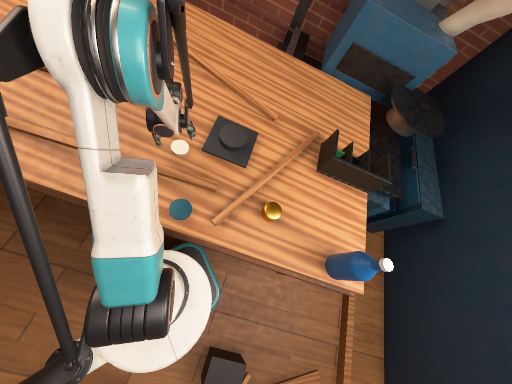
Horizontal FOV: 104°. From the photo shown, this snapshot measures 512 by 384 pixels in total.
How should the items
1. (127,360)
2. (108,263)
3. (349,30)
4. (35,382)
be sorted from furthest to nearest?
(349,30)
(127,360)
(35,382)
(108,263)

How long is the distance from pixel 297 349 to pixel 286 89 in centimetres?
182.0

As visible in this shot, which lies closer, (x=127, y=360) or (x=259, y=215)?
(x=127, y=360)

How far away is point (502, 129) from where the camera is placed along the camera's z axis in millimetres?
1459

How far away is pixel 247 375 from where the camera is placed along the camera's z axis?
1331 millimetres

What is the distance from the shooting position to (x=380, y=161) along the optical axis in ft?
3.66

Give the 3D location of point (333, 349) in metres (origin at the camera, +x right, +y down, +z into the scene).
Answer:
(0.600, 1.220, 1.559)

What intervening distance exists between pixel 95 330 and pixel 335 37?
191.8 cm

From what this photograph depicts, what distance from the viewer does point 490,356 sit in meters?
1.12

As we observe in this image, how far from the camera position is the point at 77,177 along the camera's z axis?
2.451ft

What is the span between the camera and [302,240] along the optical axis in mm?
914

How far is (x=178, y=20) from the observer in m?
0.21

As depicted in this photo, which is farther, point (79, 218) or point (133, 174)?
point (79, 218)

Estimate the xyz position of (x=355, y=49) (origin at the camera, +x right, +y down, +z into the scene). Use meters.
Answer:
(0.630, -0.903, 1.275)

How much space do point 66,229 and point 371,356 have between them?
97.06 inches

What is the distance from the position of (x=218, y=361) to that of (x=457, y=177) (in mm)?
2204

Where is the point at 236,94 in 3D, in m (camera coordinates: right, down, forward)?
(-0.108, -0.541, 1.116)

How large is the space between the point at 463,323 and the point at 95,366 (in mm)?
1916

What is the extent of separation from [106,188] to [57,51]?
143mm

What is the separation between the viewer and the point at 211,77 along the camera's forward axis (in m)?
1.11

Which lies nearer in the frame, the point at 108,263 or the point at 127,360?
the point at 108,263

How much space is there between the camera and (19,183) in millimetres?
202

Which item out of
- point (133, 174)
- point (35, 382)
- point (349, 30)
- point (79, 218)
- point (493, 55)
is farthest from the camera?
point (493, 55)
